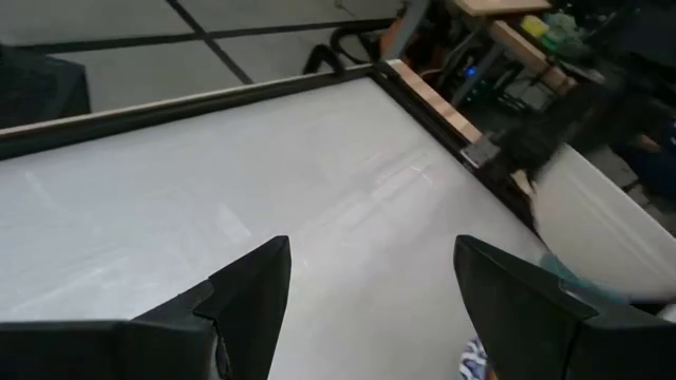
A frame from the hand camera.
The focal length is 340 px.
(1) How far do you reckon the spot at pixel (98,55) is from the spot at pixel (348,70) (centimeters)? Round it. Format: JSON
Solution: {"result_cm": 158}
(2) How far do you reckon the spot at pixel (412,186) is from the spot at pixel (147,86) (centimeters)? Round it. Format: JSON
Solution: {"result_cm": 161}
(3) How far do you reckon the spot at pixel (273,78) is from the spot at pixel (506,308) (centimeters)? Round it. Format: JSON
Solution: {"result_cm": 229}
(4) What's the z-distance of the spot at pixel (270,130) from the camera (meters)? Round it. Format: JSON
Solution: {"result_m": 0.57}
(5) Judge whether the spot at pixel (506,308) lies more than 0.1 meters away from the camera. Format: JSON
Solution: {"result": false}
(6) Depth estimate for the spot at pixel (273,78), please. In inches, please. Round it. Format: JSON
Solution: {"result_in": 86}
